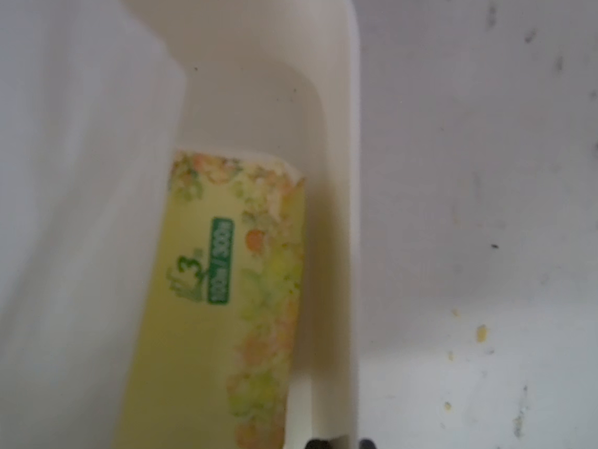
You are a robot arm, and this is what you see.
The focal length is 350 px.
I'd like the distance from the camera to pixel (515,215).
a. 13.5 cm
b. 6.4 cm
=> a.
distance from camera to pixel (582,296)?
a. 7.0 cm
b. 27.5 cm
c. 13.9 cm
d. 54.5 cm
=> c.
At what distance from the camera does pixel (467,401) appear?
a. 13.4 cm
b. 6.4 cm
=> a.
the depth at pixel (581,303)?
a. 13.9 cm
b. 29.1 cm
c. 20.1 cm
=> a.
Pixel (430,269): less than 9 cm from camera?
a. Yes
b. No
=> b.
